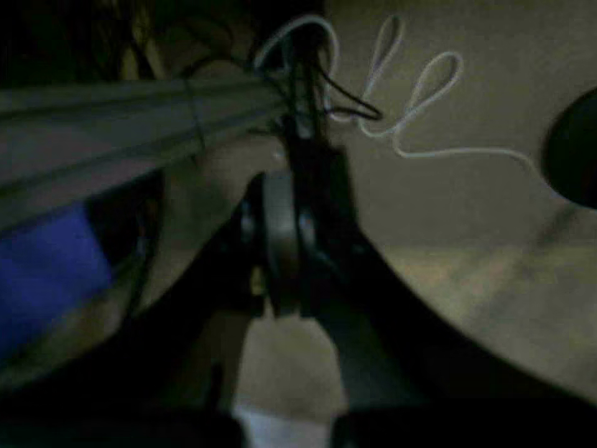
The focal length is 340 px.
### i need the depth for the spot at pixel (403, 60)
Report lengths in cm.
Approximately 26.0 cm.

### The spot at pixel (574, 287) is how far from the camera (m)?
Approximately 0.297 m.

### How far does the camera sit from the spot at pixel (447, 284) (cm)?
Approximately 32.2 cm.

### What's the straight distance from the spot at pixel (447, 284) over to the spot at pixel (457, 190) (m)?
Approximately 0.091 m.

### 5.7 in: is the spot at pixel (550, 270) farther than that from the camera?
Yes.

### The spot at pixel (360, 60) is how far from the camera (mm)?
Approximately 265 mm.

